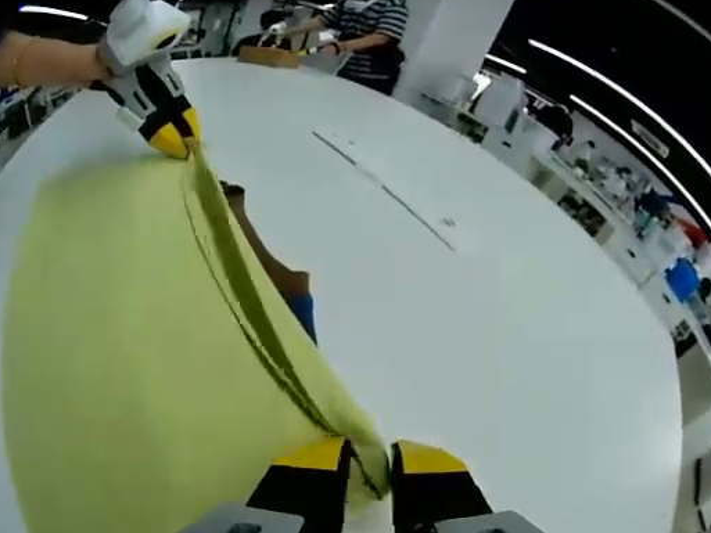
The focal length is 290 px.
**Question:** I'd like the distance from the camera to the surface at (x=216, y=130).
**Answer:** 343 mm

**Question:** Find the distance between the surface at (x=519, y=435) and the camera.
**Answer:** 138 mm

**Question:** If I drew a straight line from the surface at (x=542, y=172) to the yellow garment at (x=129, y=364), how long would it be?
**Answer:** 2677 mm

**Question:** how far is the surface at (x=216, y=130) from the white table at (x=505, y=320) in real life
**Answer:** 411 mm

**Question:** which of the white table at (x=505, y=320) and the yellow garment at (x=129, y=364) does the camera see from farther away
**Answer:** the white table

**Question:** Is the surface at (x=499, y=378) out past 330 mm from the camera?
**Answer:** no

